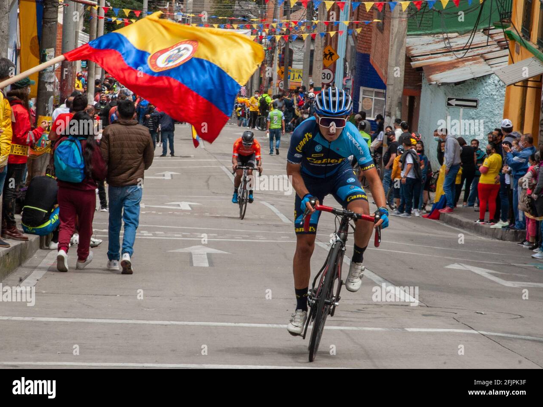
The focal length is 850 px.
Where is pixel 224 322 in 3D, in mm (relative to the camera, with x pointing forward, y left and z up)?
(8475, 469, -1183)

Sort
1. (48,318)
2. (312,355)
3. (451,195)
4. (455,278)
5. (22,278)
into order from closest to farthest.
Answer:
(312,355), (48,318), (22,278), (455,278), (451,195)

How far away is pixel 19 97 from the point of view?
1076 centimetres

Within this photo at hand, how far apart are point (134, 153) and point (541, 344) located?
5.48m

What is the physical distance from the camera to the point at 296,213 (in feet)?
24.1

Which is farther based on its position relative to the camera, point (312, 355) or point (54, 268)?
point (54, 268)

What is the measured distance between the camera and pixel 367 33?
4329 centimetres

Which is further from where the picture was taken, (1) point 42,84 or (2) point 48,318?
(1) point 42,84

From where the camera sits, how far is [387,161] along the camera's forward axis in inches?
966

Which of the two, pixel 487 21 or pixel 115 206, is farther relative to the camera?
pixel 487 21

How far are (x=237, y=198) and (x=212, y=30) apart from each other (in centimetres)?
1131

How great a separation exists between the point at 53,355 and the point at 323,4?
114 ft

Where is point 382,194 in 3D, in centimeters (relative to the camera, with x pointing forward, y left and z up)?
(709, -92, 7)

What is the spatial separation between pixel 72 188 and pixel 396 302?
4296mm

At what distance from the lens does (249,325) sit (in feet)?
27.6

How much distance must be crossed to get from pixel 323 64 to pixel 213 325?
1063 inches

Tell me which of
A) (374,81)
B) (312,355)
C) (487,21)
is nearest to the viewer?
(312,355)

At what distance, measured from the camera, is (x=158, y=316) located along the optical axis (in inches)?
338

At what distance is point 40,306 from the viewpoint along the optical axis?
29.0 ft

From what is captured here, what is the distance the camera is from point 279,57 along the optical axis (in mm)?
78190

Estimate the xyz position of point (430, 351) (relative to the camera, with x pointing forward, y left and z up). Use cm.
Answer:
(746, -139, -130)

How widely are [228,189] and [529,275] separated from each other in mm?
12854

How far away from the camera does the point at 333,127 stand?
7134mm
